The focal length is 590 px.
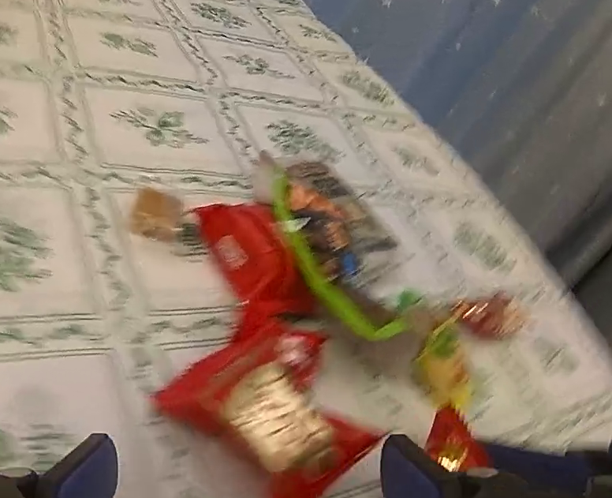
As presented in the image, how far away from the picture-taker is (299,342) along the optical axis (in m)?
0.216

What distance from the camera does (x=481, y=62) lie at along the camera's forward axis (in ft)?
3.286

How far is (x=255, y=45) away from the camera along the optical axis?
0.452 meters

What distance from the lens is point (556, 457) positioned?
0.197 metres

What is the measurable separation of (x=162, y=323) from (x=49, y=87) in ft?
0.529

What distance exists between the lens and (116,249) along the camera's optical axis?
0.236 metres

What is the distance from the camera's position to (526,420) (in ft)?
0.935

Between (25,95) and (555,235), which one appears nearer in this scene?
(25,95)

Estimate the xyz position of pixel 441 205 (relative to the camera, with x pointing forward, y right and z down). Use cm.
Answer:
(40.8, 9.5, -3.1)

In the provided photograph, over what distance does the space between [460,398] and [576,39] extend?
96.1 cm

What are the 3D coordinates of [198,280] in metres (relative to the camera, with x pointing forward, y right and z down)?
(0.246, -0.045, 0.013)

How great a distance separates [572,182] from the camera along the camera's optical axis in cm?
111.2

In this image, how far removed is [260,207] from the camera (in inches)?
10.78

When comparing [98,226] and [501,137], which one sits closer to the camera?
[98,226]

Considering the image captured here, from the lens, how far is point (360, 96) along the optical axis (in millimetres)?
467

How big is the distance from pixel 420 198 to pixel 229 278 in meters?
0.192

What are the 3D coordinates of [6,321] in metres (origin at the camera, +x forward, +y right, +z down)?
(0.187, -0.105, 0.024)

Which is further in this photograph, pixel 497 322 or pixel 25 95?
pixel 497 322

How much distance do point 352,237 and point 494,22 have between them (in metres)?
0.832

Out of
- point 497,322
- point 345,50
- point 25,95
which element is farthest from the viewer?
point 345,50

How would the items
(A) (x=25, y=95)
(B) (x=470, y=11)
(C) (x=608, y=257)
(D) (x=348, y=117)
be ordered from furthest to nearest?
(C) (x=608, y=257) > (B) (x=470, y=11) > (D) (x=348, y=117) > (A) (x=25, y=95)

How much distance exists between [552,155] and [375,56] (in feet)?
1.445

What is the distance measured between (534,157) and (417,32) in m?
0.395
